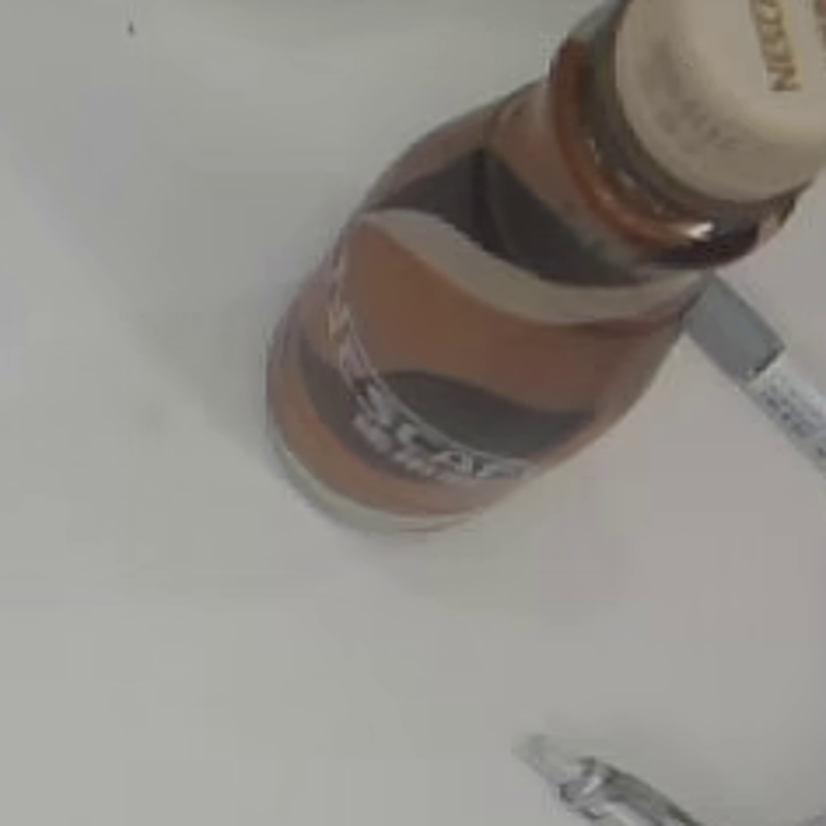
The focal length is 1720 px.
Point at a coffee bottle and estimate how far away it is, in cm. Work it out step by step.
Location: (491, 309)
Edges: (475, 113), (681, 319)
Apparent size = sqrt((681 - 475)^2 + (319 - 113)^2) = 291 px
True size ≈ 4.3 cm
Distance from the camera = focal length * true size / apparent size = 1720 * 4.3 / 291 = 25.4 cm
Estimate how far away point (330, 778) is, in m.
0.343
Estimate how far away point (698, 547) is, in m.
0.378
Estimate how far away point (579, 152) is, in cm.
22.3
